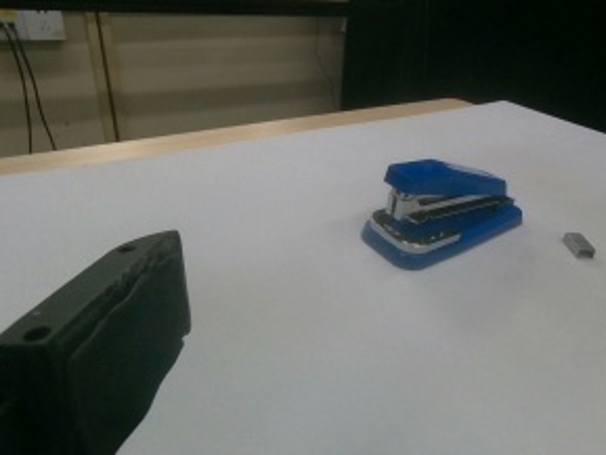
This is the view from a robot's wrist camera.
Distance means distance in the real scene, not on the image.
Measure point (x=187, y=128) to point (x=135, y=336), straight line. Round it. Say it as you would aloud.
Answer: Five feet.
Can you tell if point (x=309, y=78) is more than 9.6 feet away from the camera? Reply YES or NO.
Answer: NO.
Give me the depth of point (x=36, y=219). Round it. Say it as you would aloud.
Answer: One foot.
Say the depth of point (x=17, y=143). Round it. Say it as you would aloud.
Answer: Four feet.
How far into the scene is point (x=26, y=26), counting from the camera? Round it. Say it as you would aloud.
Answer: Four feet.
How much distance lies between point (x=521, y=229) and point (x=26, y=26), point to point? Round it. Say it as you would aloud.
Answer: Five feet.
checking depth order, point (x=521, y=229) or point (x=135, y=336) nearer the camera?
Answer: Point (x=135, y=336).
